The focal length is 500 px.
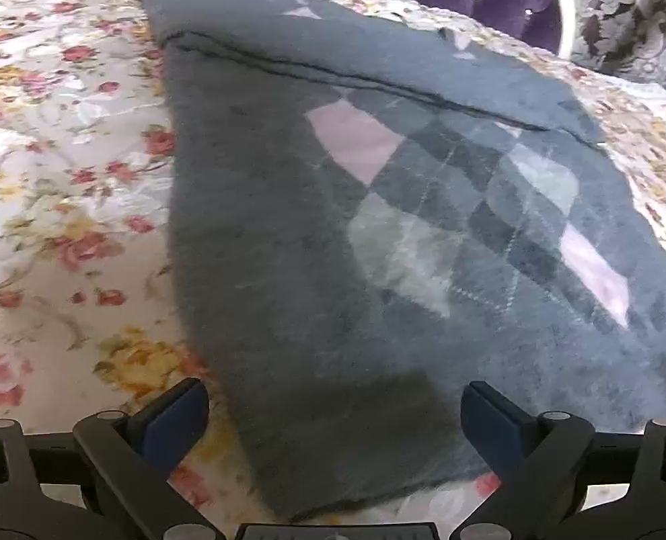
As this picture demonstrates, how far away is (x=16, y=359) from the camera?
13.2 cm

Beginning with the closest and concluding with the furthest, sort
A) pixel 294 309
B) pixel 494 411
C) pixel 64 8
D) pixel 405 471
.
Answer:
pixel 494 411 < pixel 405 471 < pixel 294 309 < pixel 64 8

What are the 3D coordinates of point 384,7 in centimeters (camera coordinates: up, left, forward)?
(30.1, -5.9, 51.6)

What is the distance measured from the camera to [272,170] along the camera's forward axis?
22.8 cm

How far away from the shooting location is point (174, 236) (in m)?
0.18

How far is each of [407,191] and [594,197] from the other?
0.16m

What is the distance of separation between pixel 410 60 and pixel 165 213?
273mm

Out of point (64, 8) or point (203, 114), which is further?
point (64, 8)

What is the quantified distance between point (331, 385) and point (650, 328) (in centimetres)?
18.7

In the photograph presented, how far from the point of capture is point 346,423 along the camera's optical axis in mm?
146

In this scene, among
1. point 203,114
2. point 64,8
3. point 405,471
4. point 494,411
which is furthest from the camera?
point 64,8

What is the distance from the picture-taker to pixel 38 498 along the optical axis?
6.3 centimetres

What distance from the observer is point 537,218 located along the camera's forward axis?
26.6 centimetres

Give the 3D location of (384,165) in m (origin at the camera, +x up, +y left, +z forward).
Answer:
(0.055, -0.027, 0.258)

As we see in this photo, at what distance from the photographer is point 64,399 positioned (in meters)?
0.13

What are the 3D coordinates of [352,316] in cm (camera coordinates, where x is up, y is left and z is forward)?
(-1.6, -0.7, 17.9)

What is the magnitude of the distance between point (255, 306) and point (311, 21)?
0.32 metres

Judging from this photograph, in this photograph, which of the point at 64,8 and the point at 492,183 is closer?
the point at 492,183

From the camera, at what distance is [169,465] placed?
10.5 centimetres

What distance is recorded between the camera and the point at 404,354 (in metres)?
0.17

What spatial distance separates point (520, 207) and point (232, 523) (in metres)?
0.22

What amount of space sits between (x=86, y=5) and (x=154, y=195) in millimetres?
243
